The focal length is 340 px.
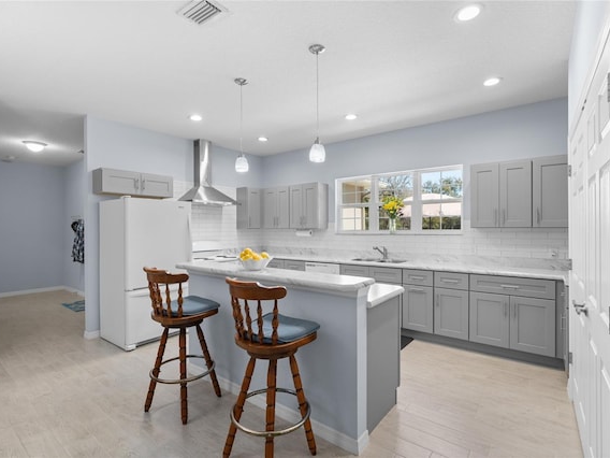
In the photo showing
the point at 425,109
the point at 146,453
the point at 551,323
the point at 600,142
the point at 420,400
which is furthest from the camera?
the point at 425,109

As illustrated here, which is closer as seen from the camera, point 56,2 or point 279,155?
point 56,2

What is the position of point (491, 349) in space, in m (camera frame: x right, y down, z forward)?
(2.05, 1.33, 3.69)

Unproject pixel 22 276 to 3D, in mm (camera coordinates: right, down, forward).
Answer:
(-5991, 1012, 7306)

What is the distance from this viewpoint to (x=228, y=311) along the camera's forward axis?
9.55ft

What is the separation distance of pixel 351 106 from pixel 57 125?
4.11 m

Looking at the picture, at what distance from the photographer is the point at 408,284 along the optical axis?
13.7 ft

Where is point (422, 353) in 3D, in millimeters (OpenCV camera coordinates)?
(1313, 1382, 3757)

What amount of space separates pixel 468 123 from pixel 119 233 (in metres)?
4.55

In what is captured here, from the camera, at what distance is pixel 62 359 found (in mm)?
3720

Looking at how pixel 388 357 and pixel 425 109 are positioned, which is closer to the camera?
pixel 388 357

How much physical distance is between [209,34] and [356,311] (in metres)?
2.28

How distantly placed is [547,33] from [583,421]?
8.74 feet

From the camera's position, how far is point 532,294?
3.38m

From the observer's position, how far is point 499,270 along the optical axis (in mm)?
3689

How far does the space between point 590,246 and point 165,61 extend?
11.0 ft

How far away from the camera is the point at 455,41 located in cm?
263

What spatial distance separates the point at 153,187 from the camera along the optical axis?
15.7ft

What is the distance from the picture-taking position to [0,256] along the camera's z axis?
23.0 feet

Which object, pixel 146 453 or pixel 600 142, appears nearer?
pixel 600 142

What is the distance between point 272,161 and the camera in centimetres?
669

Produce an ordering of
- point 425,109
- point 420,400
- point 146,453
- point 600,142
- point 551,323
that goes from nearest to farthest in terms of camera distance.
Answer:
point 600,142 → point 146,453 → point 420,400 → point 551,323 → point 425,109

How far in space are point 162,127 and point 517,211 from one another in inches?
185
